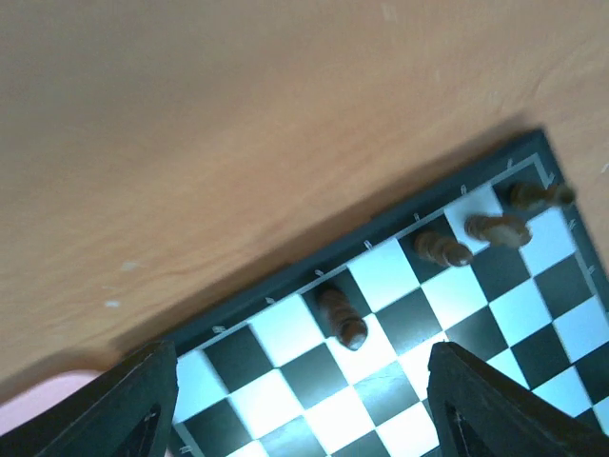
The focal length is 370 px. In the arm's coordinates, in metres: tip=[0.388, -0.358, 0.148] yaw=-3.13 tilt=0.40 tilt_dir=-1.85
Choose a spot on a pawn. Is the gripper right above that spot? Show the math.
Pawn: at (436, 248)
Spot straight below the gripper: (279, 281)
Gap right in the picture ≈ 0.077 m
Gap up in the picture ≈ 0.021 m
Picture right, in the arm's axes = (cos(yaw), sin(yaw)) = (cos(-3.13), sin(-3.13)) = (-1.000, -0.012)
Picture up, in the arm's axes = (-sin(yaw), cos(yaw)) = (0.012, -1.000)
Move = gap right · picture right + gap up · picture up = 0.077 · (-1.000, -0.012) + 0.021 · (0.012, -1.000) = (-0.077, -0.022) m
Target = tip + move = (0.388, -0.358) + (-0.077, -0.022) = (0.311, -0.380) m
Length of the move = √((-0.077)² + (-0.022)²) = 0.080 m
Lined up (within 0.02 m)? 0.080 ≥ 0.02, so no
